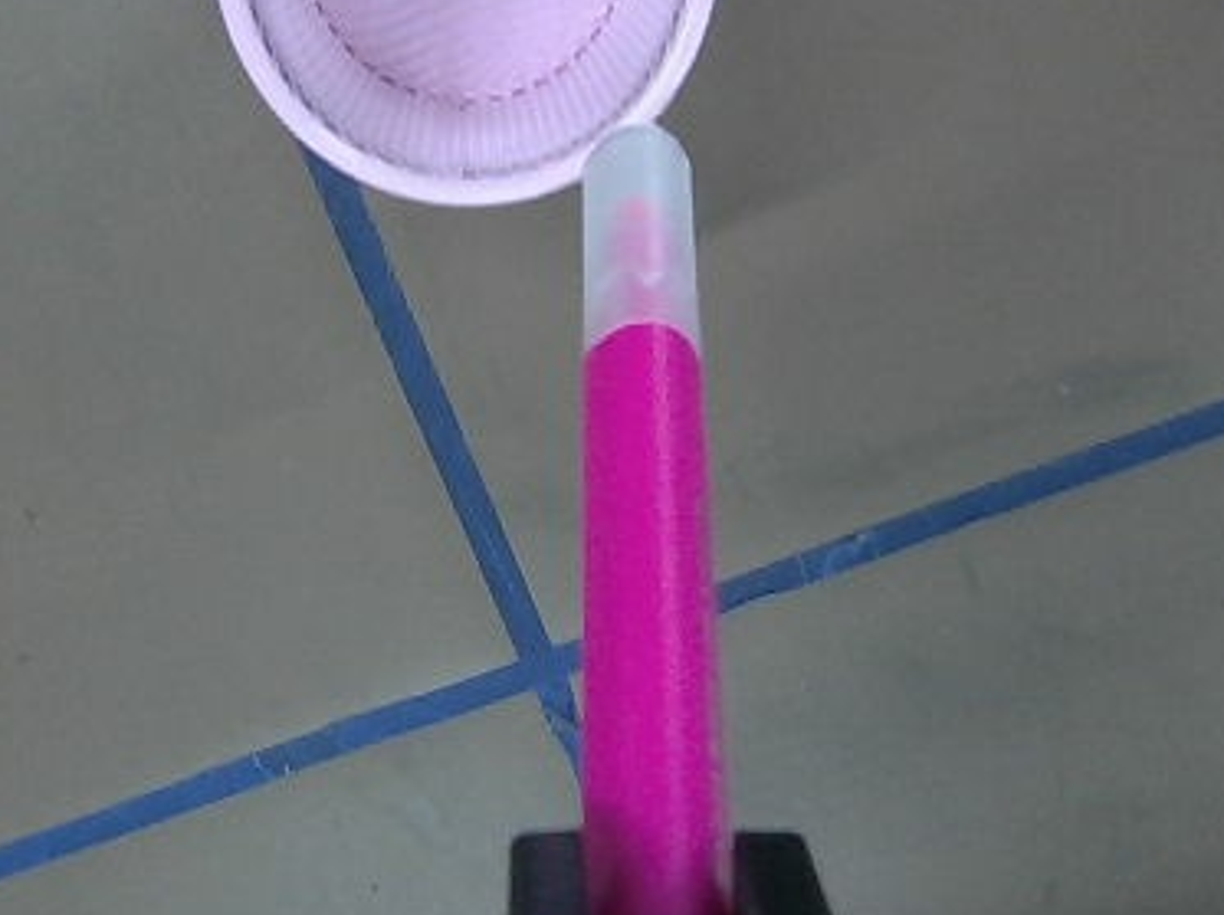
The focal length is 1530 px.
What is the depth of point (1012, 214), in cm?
39.4
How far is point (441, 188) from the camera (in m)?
0.28
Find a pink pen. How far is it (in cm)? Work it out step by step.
Pixel: (651, 670)
Edges: (586, 638), (713, 630)
Apparent span = sqrt((713 - 586)**2 + (638 - 630)**2) = 127 px
True span ~ 1.5 cm
Depth = focal length * true span / apparent span = 1530 * 1.5 / 127 = 18.1 cm
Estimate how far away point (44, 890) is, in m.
0.44
